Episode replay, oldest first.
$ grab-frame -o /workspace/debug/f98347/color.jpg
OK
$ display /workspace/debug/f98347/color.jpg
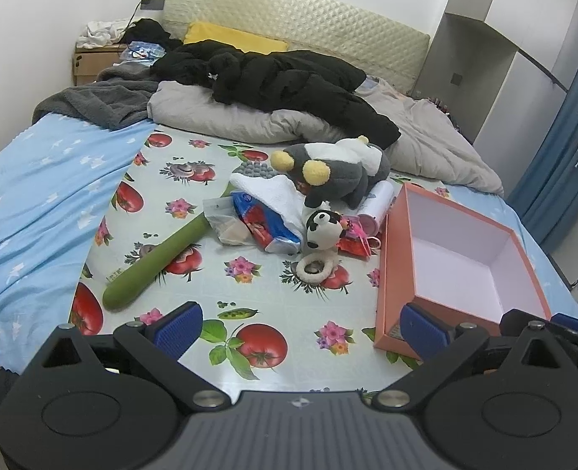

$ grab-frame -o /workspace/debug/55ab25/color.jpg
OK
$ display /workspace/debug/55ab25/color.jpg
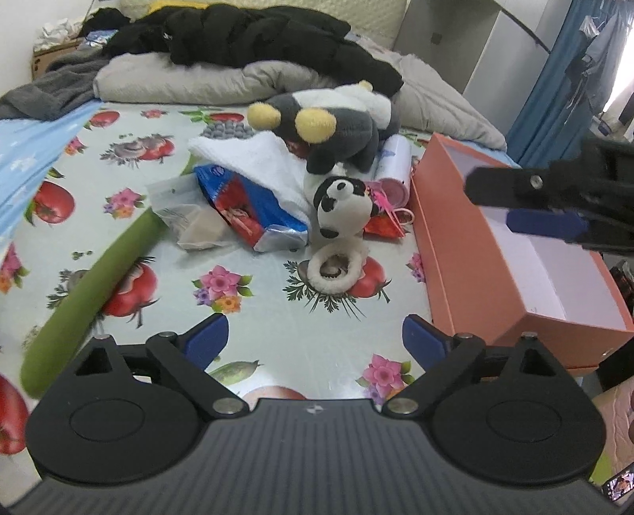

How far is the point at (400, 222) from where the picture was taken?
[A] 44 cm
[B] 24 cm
A
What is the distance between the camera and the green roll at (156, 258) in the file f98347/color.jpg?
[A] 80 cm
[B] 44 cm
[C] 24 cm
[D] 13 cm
B
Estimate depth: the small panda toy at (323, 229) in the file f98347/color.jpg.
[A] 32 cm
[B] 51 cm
B
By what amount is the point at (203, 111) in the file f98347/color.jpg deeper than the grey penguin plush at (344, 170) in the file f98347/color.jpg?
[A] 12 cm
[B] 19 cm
B
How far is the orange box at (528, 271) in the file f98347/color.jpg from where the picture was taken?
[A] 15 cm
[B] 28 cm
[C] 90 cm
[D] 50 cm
D
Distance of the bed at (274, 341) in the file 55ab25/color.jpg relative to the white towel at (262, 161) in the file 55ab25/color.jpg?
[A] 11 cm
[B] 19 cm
B
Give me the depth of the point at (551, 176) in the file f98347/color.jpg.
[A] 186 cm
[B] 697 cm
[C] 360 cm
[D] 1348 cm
A
